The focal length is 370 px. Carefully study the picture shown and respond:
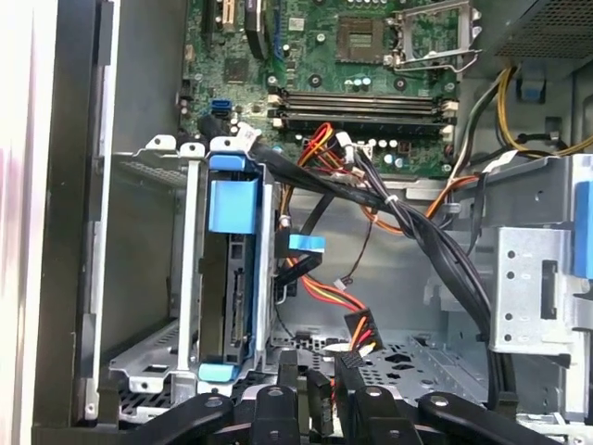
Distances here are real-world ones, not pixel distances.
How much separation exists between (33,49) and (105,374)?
34.0 cm

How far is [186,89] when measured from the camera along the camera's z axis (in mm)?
321

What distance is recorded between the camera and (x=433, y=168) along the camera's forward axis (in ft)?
1.056

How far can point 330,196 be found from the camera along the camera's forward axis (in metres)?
0.291

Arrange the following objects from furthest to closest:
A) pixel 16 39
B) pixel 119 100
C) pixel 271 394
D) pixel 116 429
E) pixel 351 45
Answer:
1. pixel 16 39
2. pixel 351 45
3. pixel 119 100
4. pixel 116 429
5. pixel 271 394

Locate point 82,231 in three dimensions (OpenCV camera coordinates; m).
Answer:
(-0.100, 0.002, 0.172)

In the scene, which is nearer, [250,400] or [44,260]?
[250,400]

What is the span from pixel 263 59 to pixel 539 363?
28.7 cm

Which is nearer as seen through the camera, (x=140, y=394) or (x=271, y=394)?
(x=271, y=394)

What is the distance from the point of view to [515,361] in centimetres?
20.6

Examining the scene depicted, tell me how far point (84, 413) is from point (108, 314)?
58mm

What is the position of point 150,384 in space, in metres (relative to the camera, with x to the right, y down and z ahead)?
(-0.072, 0.079, 0.183)

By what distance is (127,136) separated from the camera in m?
0.222

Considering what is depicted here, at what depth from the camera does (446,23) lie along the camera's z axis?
32.3 cm

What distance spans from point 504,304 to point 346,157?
140 millimetres

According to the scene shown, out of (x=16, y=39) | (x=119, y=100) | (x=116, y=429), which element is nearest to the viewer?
(x=116, y=429)

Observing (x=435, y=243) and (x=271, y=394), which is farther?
(x=435, y=243)

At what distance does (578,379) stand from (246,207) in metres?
0.182

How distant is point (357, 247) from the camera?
33.9cm

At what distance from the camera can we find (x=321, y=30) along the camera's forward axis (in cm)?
32.7

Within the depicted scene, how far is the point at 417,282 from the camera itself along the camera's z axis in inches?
13.25

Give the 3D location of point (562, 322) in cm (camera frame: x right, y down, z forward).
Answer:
(12.9, 4.6, 17.5)

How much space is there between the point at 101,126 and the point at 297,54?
0.680 feet
